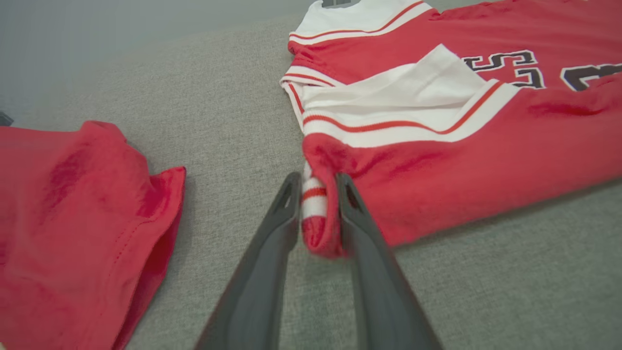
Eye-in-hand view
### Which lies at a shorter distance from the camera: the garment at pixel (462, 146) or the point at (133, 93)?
garment at pixel (462, 146)

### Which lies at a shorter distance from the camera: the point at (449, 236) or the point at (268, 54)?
point at (449, 236)

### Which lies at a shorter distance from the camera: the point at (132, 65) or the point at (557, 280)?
point at (557, 280)

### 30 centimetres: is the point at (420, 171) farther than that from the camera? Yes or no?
no

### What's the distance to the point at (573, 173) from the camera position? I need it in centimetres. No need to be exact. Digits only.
13

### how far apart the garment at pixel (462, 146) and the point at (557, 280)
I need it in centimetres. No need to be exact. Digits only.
8

